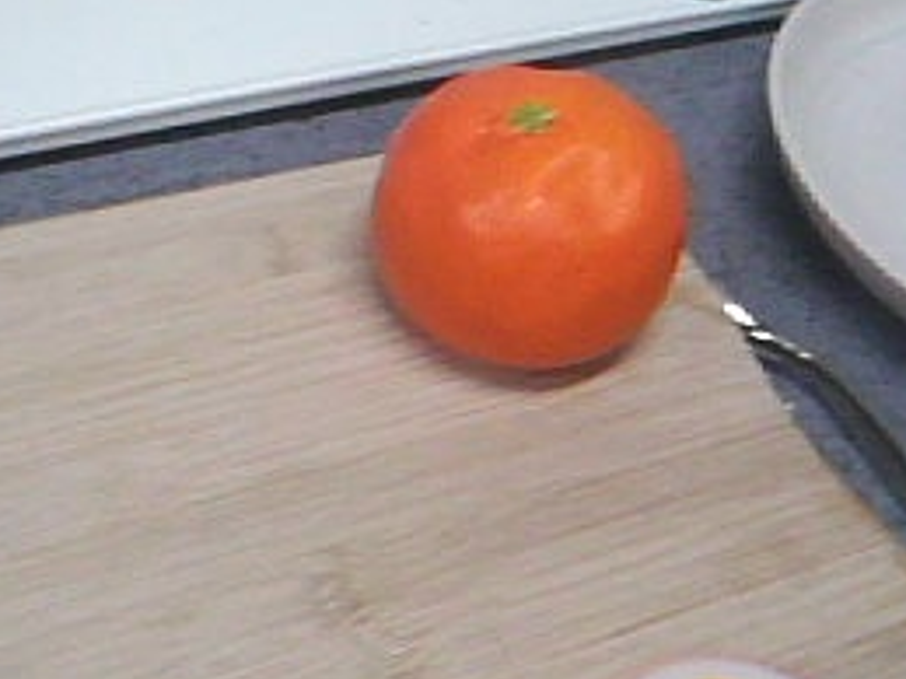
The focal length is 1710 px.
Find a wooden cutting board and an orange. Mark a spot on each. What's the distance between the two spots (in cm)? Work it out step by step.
Wooden cutting board: pixel (246, 610), depth ≈ 33.2 cm
Orange: pixel (533, 208), depth ≈ 36.2 cm
Gap across the image ≈ 9.6 cm
Depth gap = 36.2 - 33.2 = 3.0 cm
Straight-line distance = sqrt(gap across the image^2 + depth gap^2) = sqrt(9.6^2 + 3.0^2) = 10.1 cm
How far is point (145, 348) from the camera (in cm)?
38.1
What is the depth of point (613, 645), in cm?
33.6
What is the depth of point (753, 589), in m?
0.350
